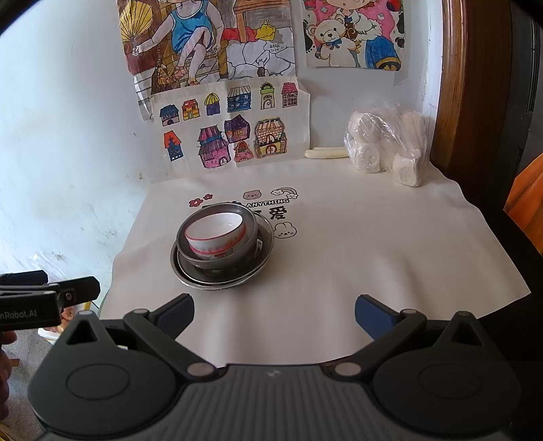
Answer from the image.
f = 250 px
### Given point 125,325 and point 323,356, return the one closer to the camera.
Point 125,325.

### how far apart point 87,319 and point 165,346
3.4 cm.

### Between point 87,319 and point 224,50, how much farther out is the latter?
36.3 cm.

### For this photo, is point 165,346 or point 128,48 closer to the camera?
Point 165,346.

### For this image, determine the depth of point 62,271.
80.6 cm.

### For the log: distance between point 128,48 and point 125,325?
60.2 cm.

